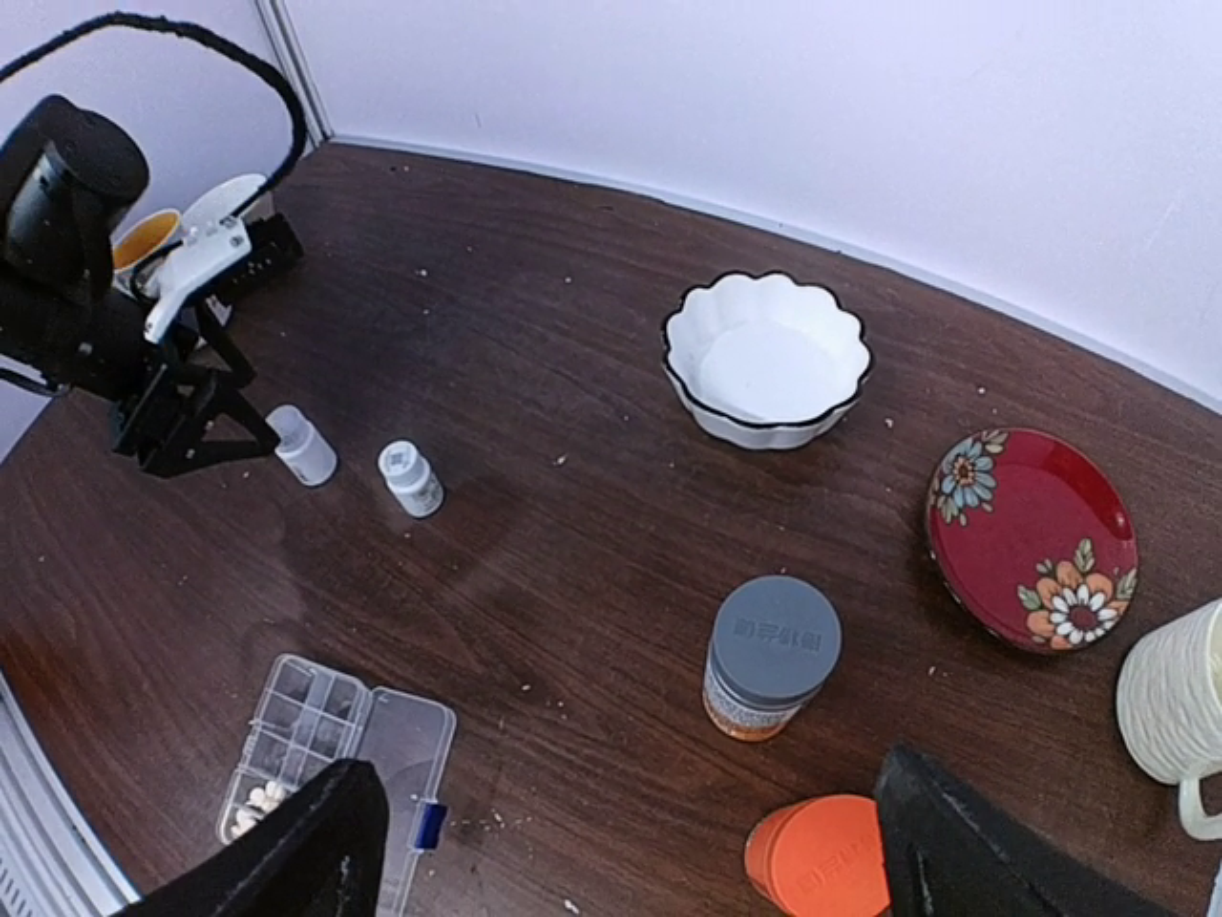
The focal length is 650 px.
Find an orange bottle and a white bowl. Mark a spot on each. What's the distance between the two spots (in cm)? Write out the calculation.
Orange bottle: at (816, 851), depth ≈ 19.3 cm
White bowl: at (766, 362), depth ≈ 44.3 cm
Offset across the image ≈ 20.7 cm
Depth offset = 44.3 − 19.3 = 25.0 cm
Total distance = √(offset across the image² + depth offset²) = √(20.7² + 25.0²) = 32.5 cm
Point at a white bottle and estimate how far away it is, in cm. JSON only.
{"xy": [409, 476], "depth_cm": 37.7}
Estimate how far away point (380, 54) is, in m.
0.63
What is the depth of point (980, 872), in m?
0.06
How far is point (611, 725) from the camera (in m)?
0.33
